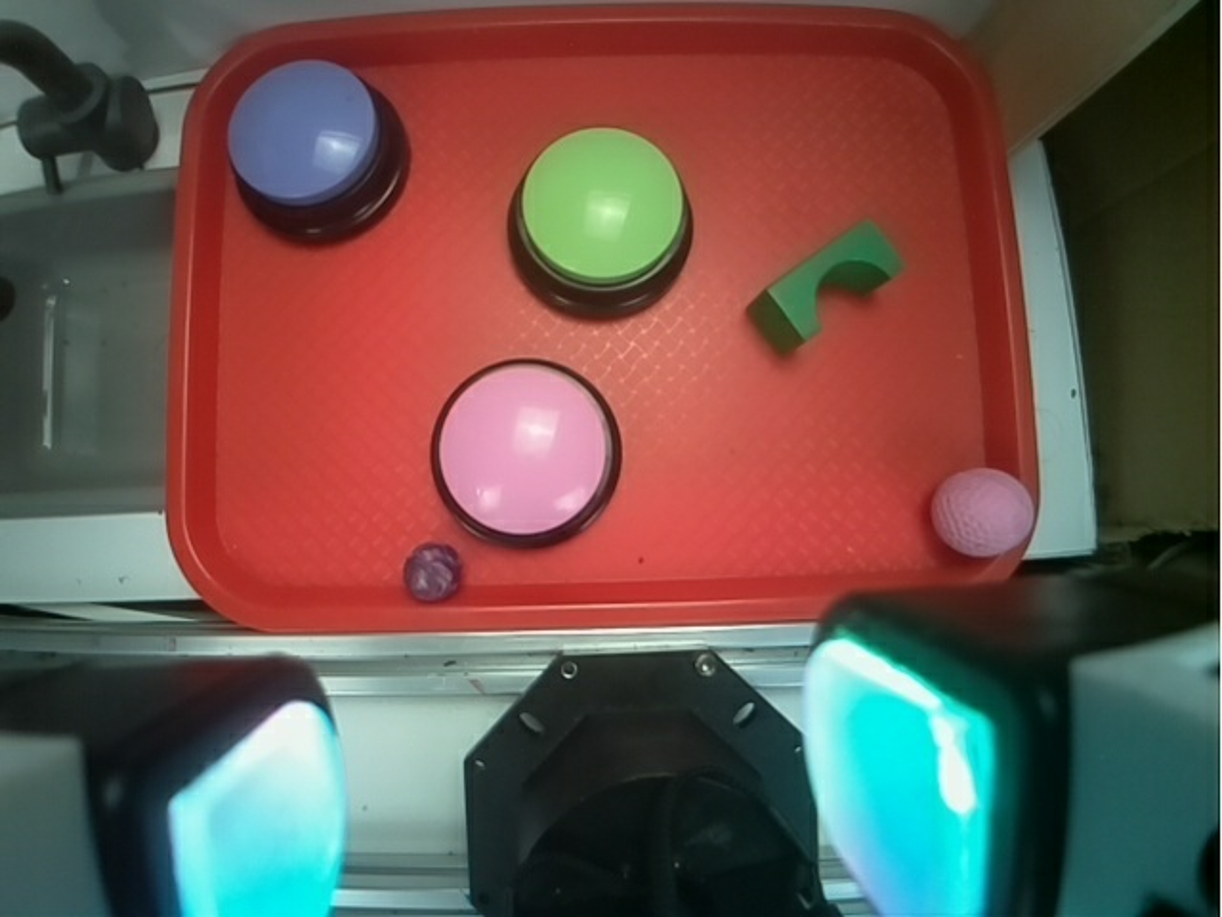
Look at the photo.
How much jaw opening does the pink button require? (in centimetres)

8.0 cm

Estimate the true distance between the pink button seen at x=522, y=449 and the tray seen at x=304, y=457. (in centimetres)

11.4 cm

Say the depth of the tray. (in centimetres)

30.1 cm

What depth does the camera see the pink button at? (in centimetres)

26.7 cm

